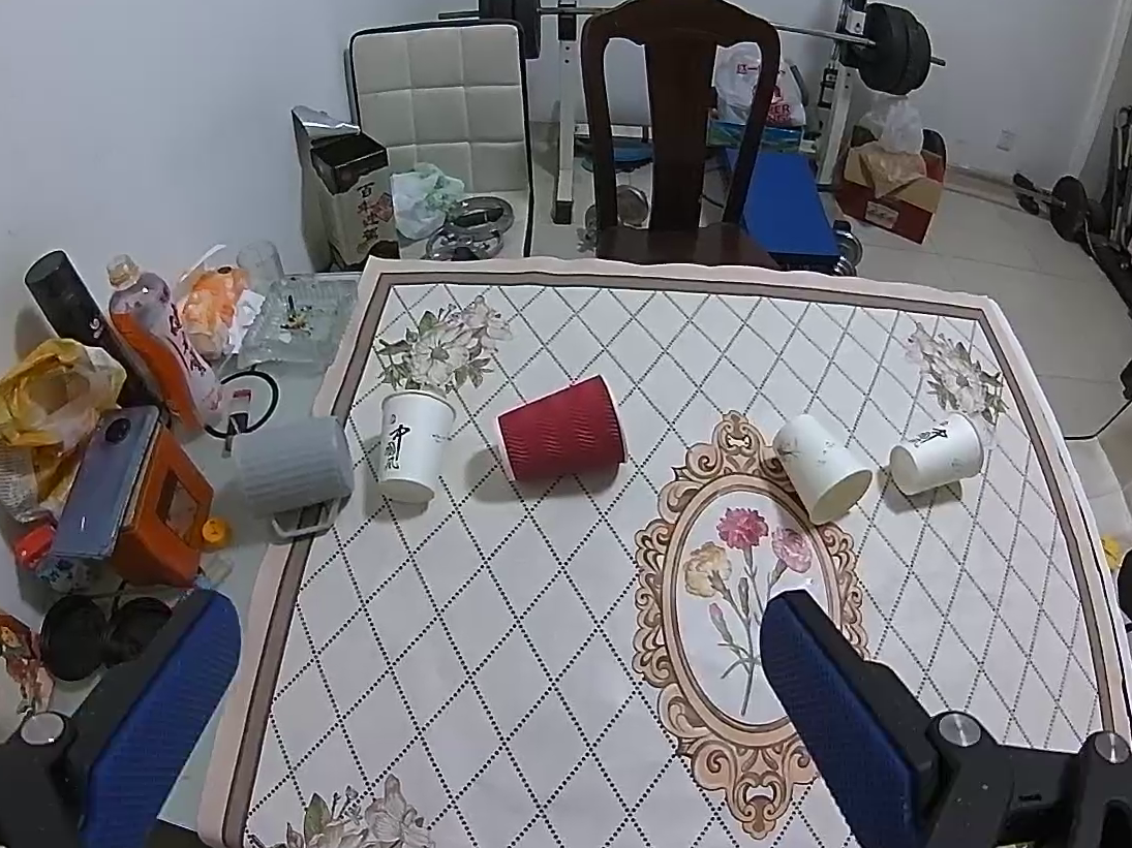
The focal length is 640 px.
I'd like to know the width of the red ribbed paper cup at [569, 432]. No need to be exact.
Roughly 101 mm.
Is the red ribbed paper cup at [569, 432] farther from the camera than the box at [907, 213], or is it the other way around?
The box is deeper.
